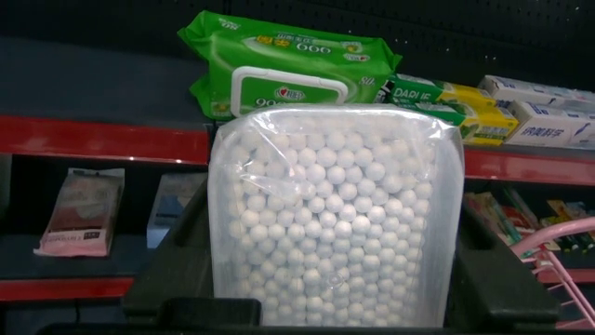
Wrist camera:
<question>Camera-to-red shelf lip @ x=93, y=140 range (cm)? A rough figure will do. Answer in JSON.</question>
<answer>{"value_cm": 32}</answer>
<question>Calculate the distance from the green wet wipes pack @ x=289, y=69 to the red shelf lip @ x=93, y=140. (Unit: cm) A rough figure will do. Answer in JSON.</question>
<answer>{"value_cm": 22}</answer>
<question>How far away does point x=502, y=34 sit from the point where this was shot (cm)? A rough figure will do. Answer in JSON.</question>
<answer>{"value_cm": 64}</answer>
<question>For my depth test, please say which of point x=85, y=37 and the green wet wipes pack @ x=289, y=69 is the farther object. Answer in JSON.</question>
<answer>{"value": "point x=85, y=37"}</answer>
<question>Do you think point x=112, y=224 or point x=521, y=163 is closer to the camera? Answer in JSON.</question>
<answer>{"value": "point x=521, y=163"}</answer>
